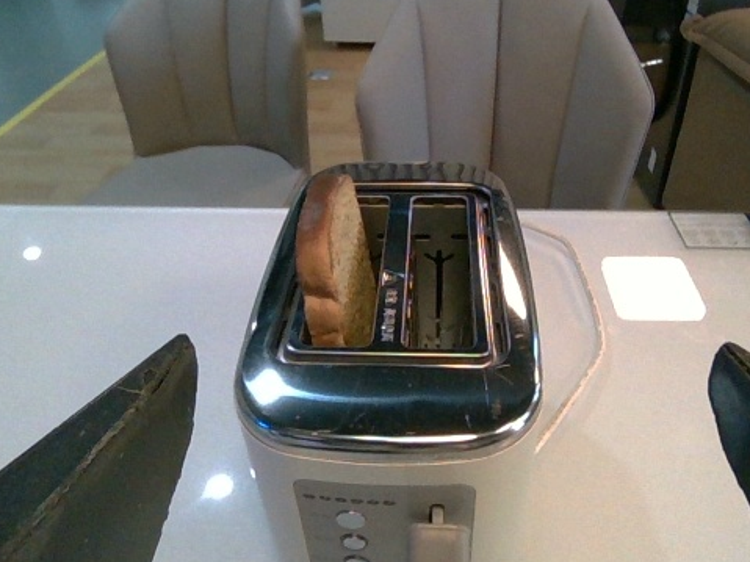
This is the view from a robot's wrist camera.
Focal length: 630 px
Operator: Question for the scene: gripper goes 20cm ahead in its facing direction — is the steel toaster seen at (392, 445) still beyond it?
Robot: No.
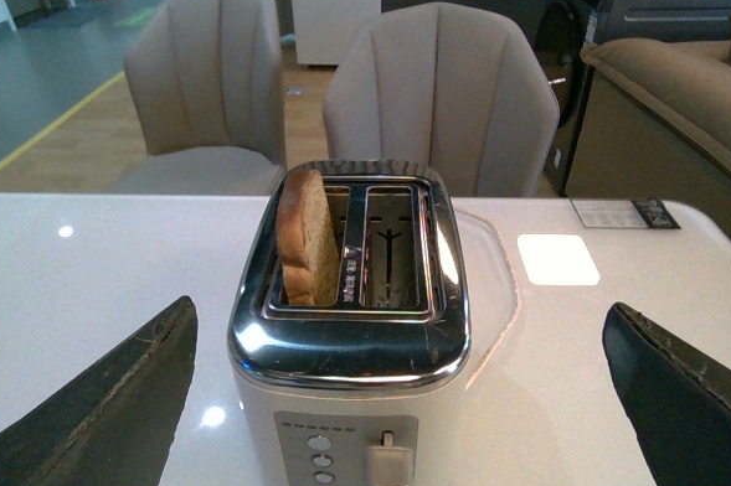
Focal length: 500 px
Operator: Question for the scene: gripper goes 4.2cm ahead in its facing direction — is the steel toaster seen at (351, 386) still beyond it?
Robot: Yes.
